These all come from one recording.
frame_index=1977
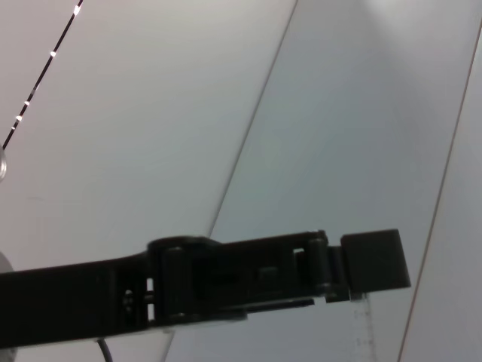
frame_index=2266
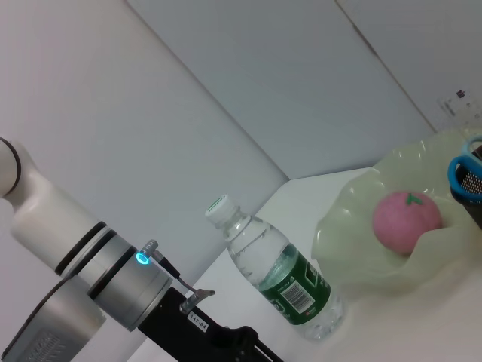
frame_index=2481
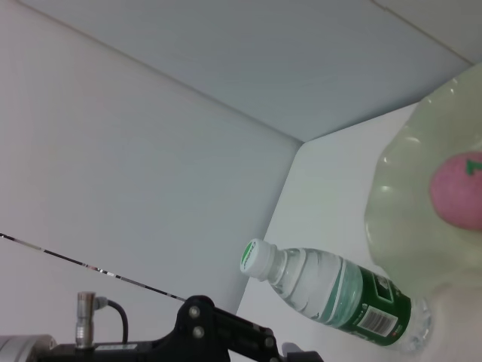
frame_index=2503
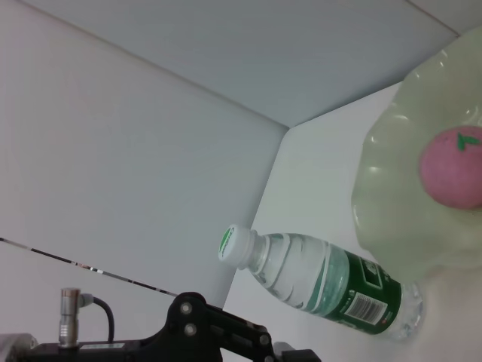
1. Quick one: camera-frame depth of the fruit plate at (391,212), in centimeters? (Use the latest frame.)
The fruit plate at (391,212) sits about 42.6 centimeters away.
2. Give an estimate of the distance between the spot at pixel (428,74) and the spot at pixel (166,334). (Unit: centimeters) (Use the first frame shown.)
They're about 57.1 centimeters apart.
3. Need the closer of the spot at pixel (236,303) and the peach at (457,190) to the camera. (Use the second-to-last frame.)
Closer: the peach at (457,190)
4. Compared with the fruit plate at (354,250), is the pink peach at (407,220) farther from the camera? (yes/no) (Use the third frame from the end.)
no
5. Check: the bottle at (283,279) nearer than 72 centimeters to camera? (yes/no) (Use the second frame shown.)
yes
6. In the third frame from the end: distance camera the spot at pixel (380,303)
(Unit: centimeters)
That's 45.7 centimeters.
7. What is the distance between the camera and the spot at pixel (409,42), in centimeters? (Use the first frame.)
Maybe 67.7 centimeters.
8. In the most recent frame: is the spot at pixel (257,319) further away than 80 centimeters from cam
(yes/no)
no
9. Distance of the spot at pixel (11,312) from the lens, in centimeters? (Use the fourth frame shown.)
Somewhere near 69.9 centimeters.
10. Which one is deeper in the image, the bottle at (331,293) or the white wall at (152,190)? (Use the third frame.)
The white wall, I'd say.
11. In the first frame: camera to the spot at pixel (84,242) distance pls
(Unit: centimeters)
The depth is 71.1 centimeters.
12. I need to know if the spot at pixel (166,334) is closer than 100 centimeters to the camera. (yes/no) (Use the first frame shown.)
yes
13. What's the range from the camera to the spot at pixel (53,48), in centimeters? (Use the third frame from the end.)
Roughly 82.3 centimeters.
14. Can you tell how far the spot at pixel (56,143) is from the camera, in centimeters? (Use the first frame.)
Roughly 69.5 centimeters from the viewpoint.
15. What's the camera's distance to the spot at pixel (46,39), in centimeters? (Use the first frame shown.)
Around 69.1 centimeters.
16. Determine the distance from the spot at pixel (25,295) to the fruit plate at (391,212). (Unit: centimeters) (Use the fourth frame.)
I get 57.3 centimeters.
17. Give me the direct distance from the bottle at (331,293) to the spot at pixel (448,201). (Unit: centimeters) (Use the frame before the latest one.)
It's about 12.3 centimeters.
